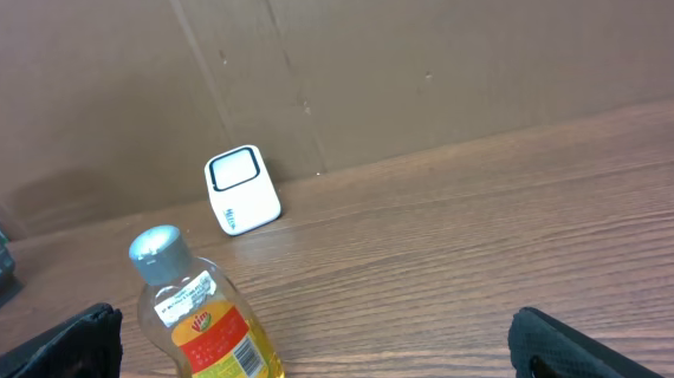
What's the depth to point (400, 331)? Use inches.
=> Approximately 12.5 in
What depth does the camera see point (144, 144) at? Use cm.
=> Approximately 69.1 cm
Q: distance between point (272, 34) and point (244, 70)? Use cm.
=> Approximately 7.3 cm
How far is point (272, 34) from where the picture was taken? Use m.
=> Approximately 0.564 m
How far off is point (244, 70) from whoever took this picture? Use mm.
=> Approximately 596 mm
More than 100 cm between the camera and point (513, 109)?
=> No
